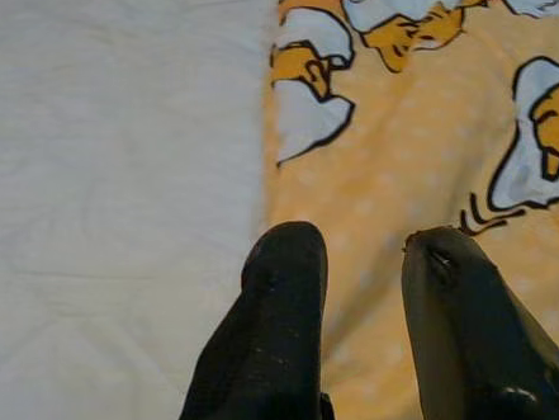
**Question:** distance from camera to the spot at (15, 48)?
**Answer:** 25 in

**Question:** distance from camera to the spot at (44, 99)?
**Answer:** 21 in

**Question:** distance from camera to the spot at (0, 211)?
**Answer:** 16 in

**Question:** distance from camera to the spot at (375, 149)?
**Answer:** 14 in

**Question:** distance from camera to the spot at (430, 20)?
**Answer:** 21 in

**Question:** distance from camera to the spot at (36, 91)?
**Answer:** 21 in

**Question:** Checking: how far is the spot at (8, 24) from my camera right now?
**Answer:** 27 in

**Question:** Please give distance of the spot at (36, 91) from the spot at (0, 211).
**Answer:** 7 in

